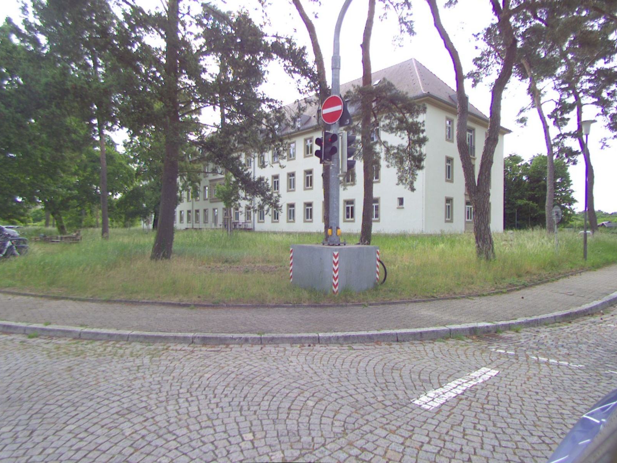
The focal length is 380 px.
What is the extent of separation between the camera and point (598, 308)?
804 centimetres

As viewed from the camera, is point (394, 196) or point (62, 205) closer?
point (394, 196)

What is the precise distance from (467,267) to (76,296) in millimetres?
9806

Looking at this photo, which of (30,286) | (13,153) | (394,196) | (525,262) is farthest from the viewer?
(394,196)

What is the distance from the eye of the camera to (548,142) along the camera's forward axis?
75.1 feet

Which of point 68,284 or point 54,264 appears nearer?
point 68,284

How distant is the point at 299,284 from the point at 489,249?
746 centimetres

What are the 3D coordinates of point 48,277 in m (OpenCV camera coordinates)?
(-6.13, 1.06, 8.71)

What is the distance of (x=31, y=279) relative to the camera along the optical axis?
8.67 m

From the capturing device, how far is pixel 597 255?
15.9 meters

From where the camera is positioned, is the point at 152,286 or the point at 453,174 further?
the point at 453,174

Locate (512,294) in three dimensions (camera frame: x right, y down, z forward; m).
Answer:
(4.49, 1.35, 8.76)

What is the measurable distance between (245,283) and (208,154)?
6807mm

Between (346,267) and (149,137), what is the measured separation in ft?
18.5

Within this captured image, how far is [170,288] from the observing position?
791cm

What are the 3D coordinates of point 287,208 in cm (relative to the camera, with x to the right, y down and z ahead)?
(-248, -257, 4504)

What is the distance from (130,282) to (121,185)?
40950 millimetres

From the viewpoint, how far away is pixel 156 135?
9311mm

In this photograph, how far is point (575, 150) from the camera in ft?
75.1

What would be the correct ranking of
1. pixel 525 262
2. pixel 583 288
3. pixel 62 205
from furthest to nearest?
pixel 62 205 > pixel 525 262 > pixel 583 288

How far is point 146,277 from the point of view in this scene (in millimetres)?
9470

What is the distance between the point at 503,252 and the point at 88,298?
12447 mm

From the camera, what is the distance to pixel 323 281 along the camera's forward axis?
310 inches
